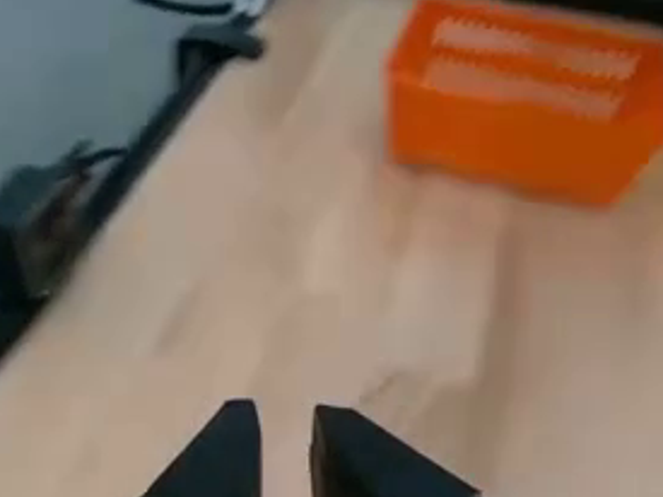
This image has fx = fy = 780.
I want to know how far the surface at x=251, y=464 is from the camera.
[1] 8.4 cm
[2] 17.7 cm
[1] 8.4 cm
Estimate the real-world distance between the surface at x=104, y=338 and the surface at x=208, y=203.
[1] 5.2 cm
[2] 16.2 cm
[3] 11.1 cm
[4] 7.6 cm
[3] 11.1 cm
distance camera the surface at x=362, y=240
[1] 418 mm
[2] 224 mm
[1] 418 mm
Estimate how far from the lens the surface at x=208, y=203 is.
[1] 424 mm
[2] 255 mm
[1] 424 mm
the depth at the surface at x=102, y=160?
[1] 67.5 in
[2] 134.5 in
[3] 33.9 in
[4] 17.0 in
[4] 17.0 in
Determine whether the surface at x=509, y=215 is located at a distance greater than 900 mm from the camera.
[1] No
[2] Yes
[1] No
